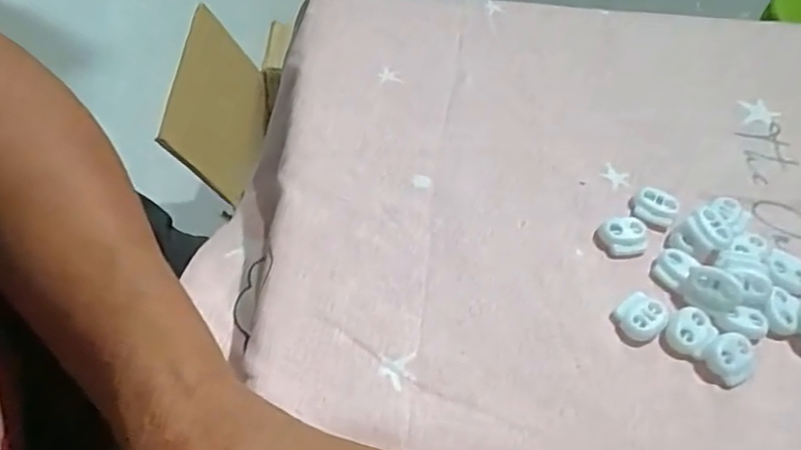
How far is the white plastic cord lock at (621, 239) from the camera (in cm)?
29.3
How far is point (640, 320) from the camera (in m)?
0.266
